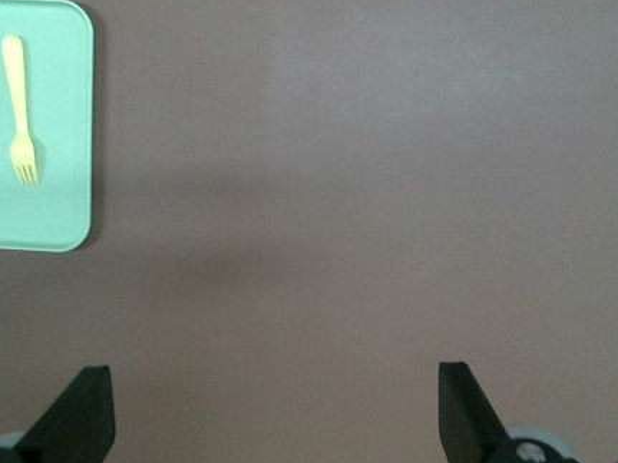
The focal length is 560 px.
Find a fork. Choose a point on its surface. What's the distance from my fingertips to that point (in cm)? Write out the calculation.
Where the fingertips would meet: at (276, 373), depth ≈ 16.4 cm
Fork: at (12, 46), depth ≈ 57.5 cm
Ahead = object depth - fingertip depth = 57.5 - 16.4 = 41.1 cm
Right of the fingertips ≈ -30.3 cm
Down from the fingertips ≈ -19.0 cm
Distance = sqrt(ahead^2 + right^2 + down^2) = sqrt(41.1^2 + (-30.3)^2 + (-19.0)^2) = 54.5 cm
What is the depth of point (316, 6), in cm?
57.0
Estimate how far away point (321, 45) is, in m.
0.57
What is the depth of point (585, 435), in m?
0.61
